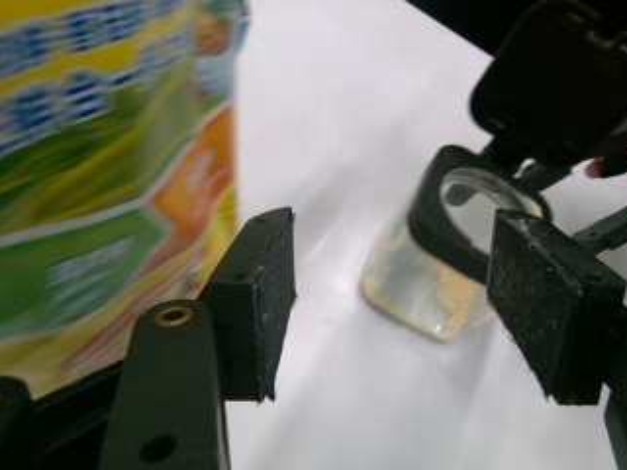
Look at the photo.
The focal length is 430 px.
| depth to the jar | 20.6 centimeters |
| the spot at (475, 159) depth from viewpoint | 23.1 centimeters |
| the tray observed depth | No tray in this image |
